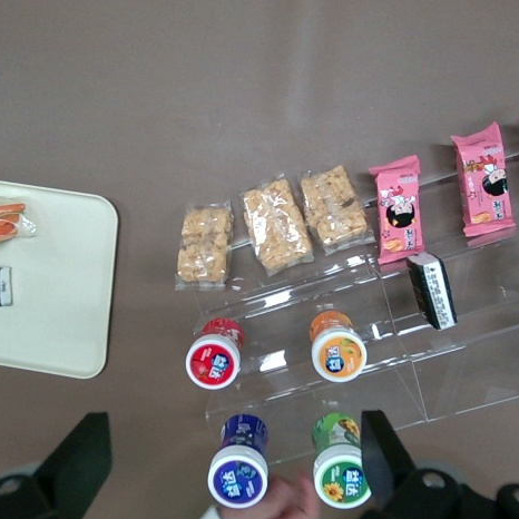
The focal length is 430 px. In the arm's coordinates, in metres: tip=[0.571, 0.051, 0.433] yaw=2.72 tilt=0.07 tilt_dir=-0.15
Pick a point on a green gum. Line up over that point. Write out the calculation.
Green gum: at (341, 467)
Spot straight below the gripper: (280, 264)
Error right in the picture ≈ 0.058 m
Error up in the picture ≈ -0.159 m
Picture right, in the arm's axes = (cos(yaw), sin(yaw)) = (cos(2.72), sin(2.72)) = (-0.912, 0.409)
Picture up, in the arm's axes = (-sin(yaw), cos(yaw)) = (-0.409, -0.912)
Move = error right × picture right + error up × picture up = 0.058 × (-0.912, 0.409) + (-0.159) × (-0.409, -0.912) = (0.012, 0.169) m
New position = tip + move = (0.571, 0.051) + (0.012, 0.169) = (0.583, 0.220) m
Length of the move = √(0.012² + 0.169²) = 0.169 m
Lined up already (within 0.02 m)? 0.169 ≥ 0.02, so no
